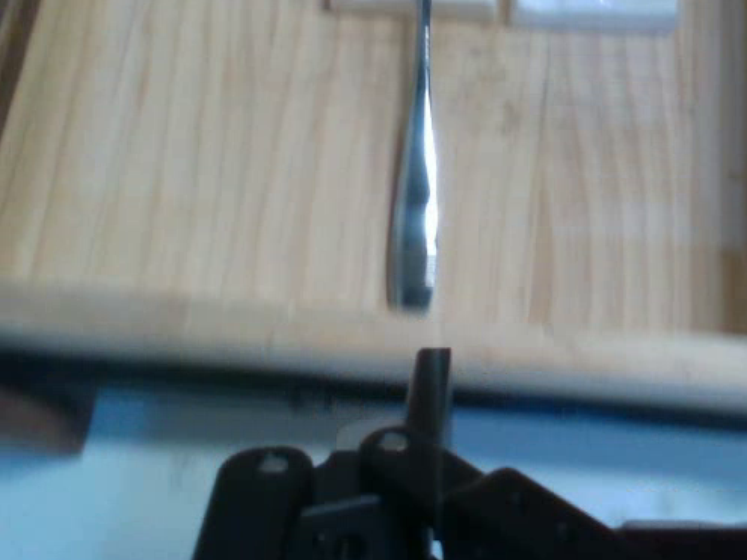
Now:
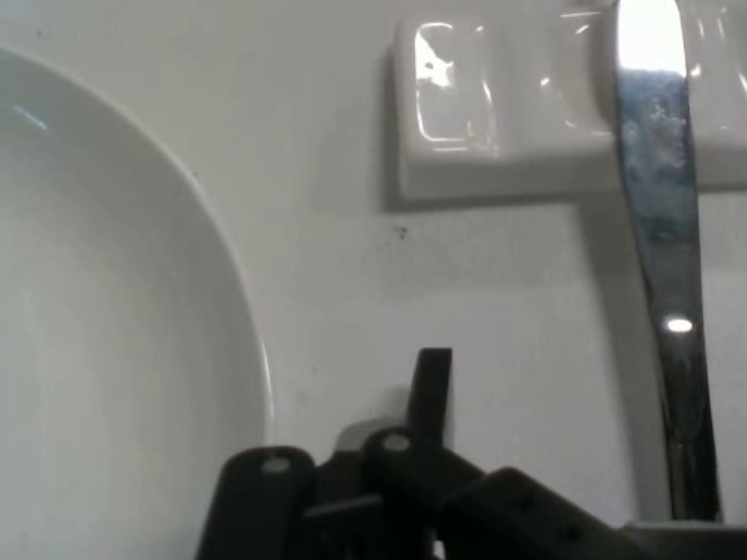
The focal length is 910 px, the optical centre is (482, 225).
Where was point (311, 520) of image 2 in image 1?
on the gripper
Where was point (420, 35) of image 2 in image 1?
out of view
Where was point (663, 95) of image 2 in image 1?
out of view
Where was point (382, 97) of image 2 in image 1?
out of view
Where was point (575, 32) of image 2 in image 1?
out of view
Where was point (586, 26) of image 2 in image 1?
out of view
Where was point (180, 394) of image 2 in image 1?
out of view
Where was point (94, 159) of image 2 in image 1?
out of view
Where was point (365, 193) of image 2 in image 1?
out of view
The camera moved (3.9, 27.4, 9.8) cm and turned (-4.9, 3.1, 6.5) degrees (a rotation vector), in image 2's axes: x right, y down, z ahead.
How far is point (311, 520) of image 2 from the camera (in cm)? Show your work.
Match in image 1: it moves with the camera, so can't triangulate
Depth by eye ≈ 11.7 cm
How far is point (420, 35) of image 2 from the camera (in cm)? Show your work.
Match in image 1: out of view, so can't triangulate
Depth by eye ≈ 21.1 cm
